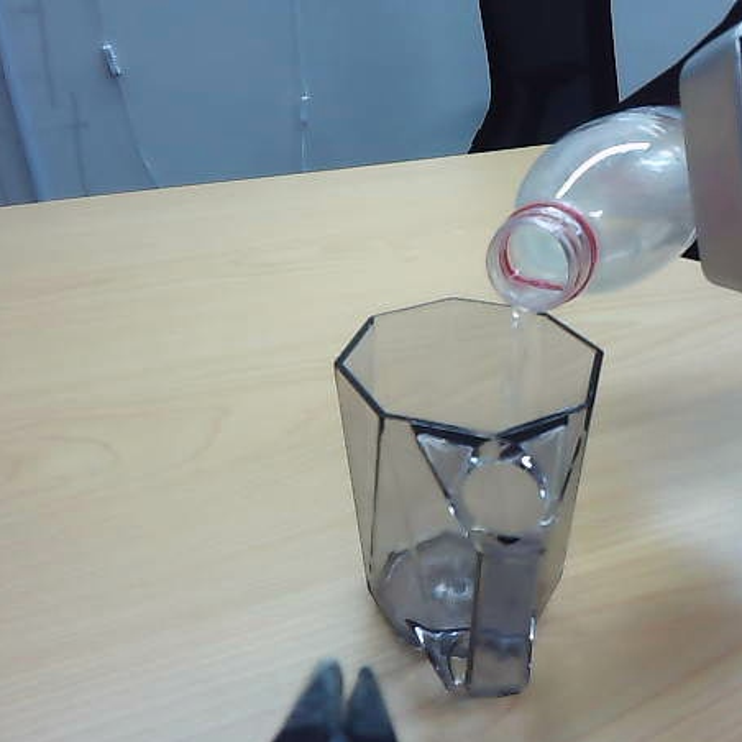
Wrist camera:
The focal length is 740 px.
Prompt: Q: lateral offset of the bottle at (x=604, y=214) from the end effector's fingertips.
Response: right 6.7 centimetres

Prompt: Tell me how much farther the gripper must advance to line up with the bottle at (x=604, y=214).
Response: approximately 17.5 centimetres

